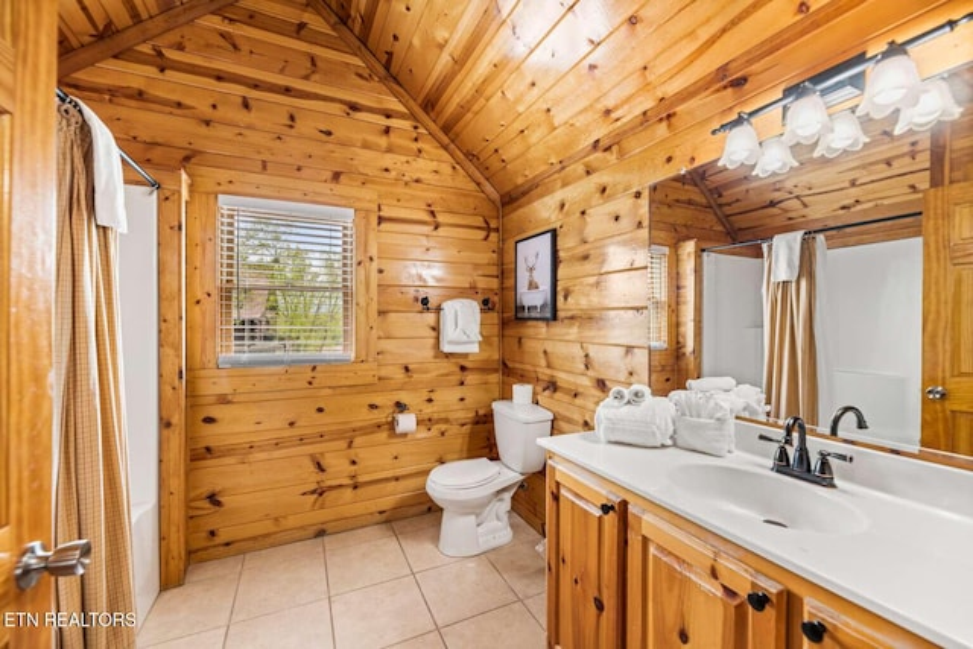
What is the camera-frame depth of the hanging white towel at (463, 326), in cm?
273.8
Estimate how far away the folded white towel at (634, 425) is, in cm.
153.3
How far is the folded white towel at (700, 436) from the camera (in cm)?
143.1
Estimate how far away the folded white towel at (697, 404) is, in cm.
147.5
